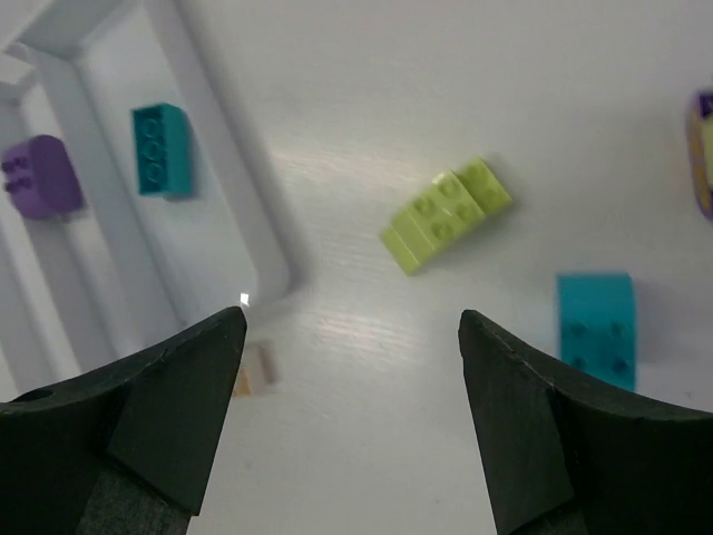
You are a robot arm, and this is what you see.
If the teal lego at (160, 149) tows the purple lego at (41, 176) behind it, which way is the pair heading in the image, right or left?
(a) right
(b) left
(a) right
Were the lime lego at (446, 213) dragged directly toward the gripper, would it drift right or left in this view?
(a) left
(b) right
(a) left
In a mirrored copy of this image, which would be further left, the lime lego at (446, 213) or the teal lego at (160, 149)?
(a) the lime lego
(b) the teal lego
(a) the lime lego
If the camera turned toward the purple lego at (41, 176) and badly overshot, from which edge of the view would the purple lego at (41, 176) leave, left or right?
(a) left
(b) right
(b) right
